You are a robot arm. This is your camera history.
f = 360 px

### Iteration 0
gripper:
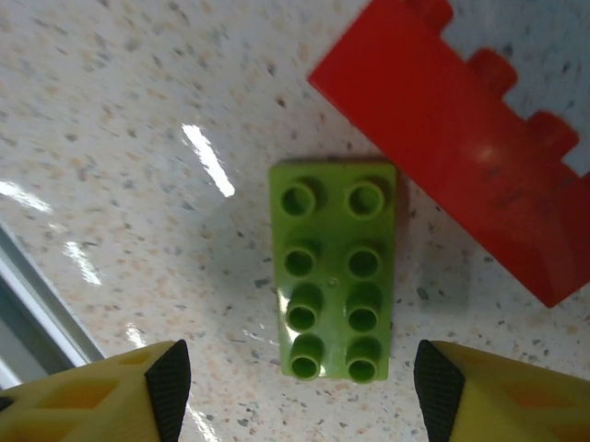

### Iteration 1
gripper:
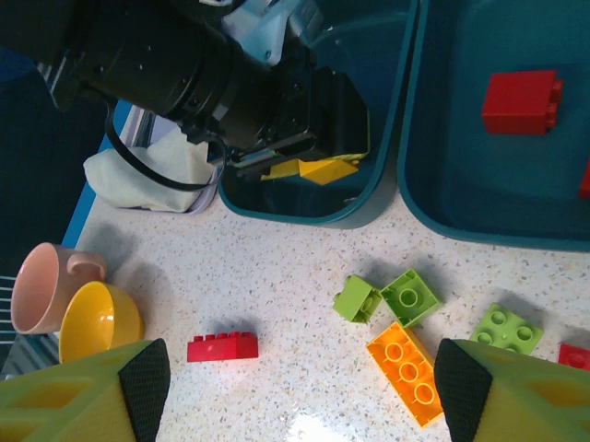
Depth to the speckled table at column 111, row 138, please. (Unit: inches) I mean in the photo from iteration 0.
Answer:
Somewhere near 4.1 inches.
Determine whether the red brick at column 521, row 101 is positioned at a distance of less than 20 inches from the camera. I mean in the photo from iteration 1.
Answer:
yes
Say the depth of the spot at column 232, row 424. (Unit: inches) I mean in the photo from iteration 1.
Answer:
The spot at column 232, row 424 sits about 13.3 inches away.
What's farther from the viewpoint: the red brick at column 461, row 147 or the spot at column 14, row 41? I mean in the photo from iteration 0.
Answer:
The spot at column 14, row 41 is the farther one.
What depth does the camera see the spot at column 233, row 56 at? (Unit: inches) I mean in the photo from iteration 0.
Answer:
The depth is 3.6 inches.
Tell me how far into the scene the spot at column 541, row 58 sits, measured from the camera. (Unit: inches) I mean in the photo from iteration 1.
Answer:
The depth is 10.6 inches.
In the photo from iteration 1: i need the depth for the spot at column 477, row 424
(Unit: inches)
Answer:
That's 2.9 inches.
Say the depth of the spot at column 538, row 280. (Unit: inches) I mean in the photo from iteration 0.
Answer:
The camera is 2.7 inches from the spot at column 538, row 280.
